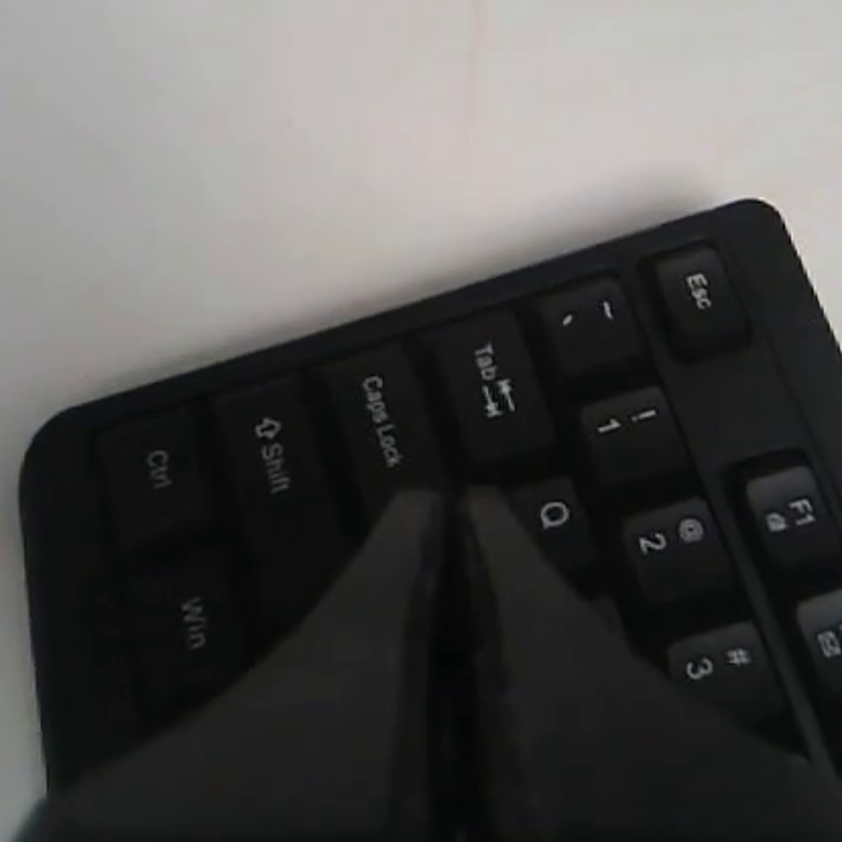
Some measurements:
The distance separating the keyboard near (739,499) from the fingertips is 2.4 inches.
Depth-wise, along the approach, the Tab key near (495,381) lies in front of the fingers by 2.0 inches.
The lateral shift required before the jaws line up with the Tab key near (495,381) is 0.4 inches right.
